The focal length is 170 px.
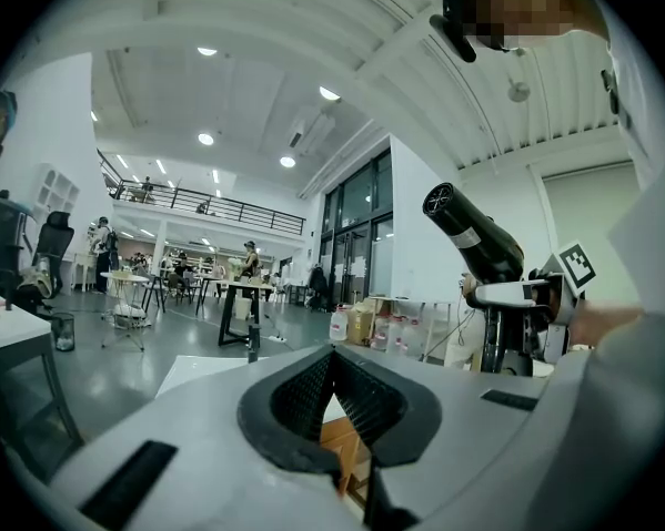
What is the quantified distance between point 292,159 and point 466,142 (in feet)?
16.368

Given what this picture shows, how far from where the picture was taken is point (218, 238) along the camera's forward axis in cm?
591.4

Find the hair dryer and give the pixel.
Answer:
[473, 231]

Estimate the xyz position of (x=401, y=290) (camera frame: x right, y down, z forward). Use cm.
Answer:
(115.8, 43.1, 266.4)

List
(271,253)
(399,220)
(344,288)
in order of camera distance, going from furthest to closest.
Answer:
(271,253) > (344,288) > (399,220)

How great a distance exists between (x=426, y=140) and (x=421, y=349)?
2.422m

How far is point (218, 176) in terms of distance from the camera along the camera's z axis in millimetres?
5971

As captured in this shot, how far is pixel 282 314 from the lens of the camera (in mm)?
3992

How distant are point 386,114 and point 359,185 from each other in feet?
12.279

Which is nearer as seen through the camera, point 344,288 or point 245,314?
point 245,314

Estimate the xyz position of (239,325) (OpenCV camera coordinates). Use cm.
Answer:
(-158.2, 102.0, 252.2)

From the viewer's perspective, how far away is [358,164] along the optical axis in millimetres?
4503

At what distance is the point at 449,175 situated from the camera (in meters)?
1.814

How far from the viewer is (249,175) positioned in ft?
17.974

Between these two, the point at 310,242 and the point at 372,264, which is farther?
the point at 310,242

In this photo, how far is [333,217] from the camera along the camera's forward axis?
18.629 feet

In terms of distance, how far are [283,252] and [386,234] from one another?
521.9 centimetres

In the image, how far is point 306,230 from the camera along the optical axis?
21.592 ft
